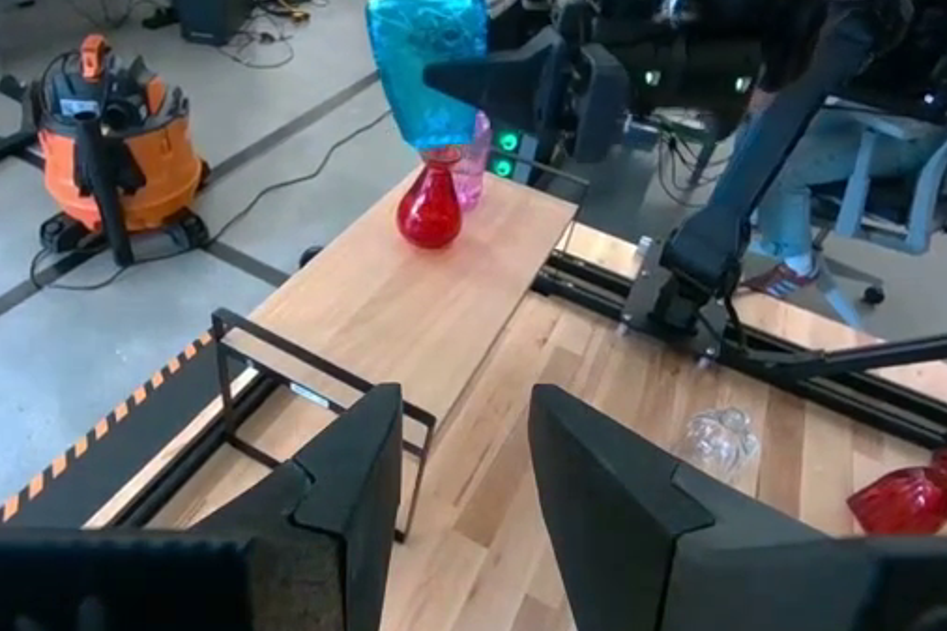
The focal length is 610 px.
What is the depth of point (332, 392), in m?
0.480
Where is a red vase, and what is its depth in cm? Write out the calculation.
Location: (431, 208)
Endpoints: (429, 161), (429, 248)
Size in the image = 248 - 161 = 87 px
Physical size ≈ 8.7 cm
Depth = focal length × physical size / size in the image = 610 × 8.7 / 87 = 61.0 cm
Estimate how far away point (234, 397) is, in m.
0.620
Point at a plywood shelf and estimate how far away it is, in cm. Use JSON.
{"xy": [453, 311], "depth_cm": 57.1}
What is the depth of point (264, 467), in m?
0.594
